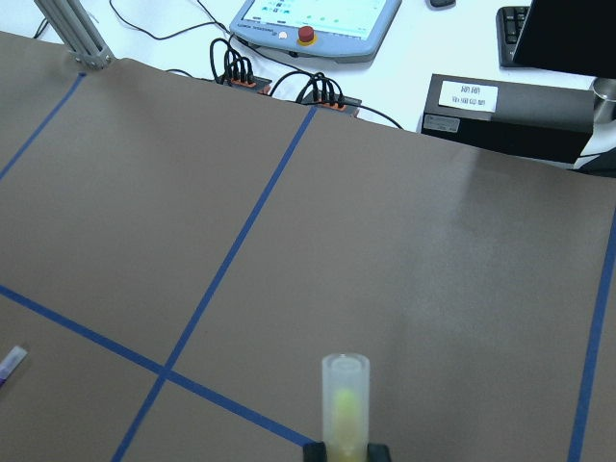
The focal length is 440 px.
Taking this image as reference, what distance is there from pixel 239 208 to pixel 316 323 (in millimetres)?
186

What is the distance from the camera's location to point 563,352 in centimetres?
44.4

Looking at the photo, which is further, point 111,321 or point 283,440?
point 111,321

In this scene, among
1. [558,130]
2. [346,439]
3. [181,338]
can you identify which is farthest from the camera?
[558,130]

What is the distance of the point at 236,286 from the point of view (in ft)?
1.732

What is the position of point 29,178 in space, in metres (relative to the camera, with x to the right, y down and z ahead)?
(-0.412, -0.075, 0.654)

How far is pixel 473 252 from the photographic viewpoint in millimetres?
506

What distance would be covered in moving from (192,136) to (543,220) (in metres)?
0.478

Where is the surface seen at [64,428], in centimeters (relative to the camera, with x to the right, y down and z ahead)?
(-26.2, 21.5, 47.7)

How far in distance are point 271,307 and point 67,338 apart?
24.7cm

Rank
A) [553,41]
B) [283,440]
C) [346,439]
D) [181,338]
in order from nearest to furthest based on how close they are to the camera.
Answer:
[346,439] < [283,440] < [181,338] < [553,41]

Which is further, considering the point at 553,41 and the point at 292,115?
the point at 292,115

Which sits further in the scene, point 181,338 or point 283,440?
point 181,338

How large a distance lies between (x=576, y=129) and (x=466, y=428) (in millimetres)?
434

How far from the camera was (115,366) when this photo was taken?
0.502 metres

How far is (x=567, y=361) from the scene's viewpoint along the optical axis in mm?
440

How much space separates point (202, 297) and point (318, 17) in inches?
23.51

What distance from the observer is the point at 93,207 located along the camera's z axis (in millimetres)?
612

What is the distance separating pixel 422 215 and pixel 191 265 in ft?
0.950

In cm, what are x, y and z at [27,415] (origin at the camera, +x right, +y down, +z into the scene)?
(-31.1, 20.6, 48.9)

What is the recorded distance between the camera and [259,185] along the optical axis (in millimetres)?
592

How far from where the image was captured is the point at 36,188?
64.3 centimetres

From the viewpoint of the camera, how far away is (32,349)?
1.722ft
